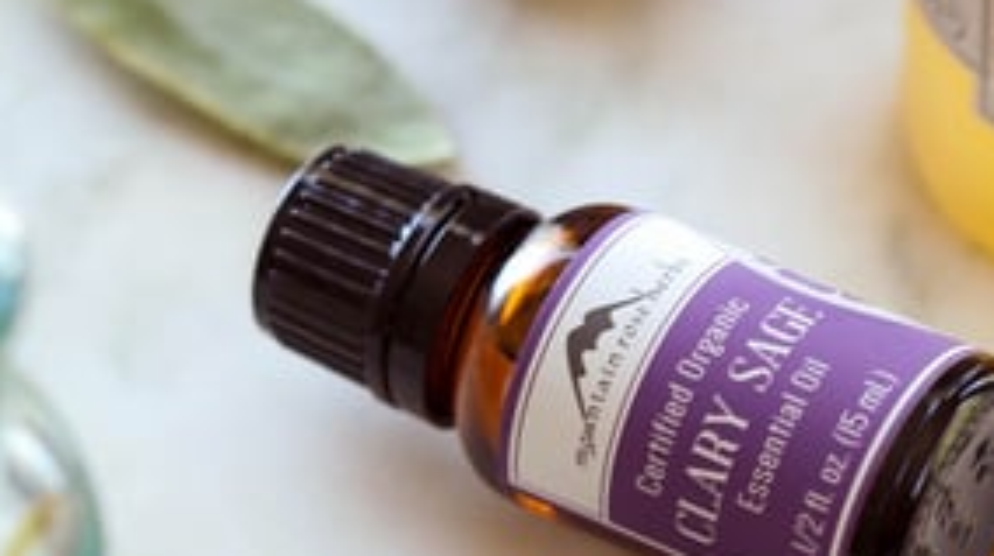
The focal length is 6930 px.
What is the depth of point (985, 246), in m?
0.667
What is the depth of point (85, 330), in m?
0.661
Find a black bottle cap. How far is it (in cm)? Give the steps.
Location: (379, 271)
Endpoints: (306, 358), (453, 183)
Size in pixels = √((453 - 306)² + (358 - 183)²) = 229 px
Actual size ≈ 2.1 cm
Depth = focal length · actual size / size in pixels = 6930 · 2.1 / 229 = 63.6 cm
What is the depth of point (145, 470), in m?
0.648
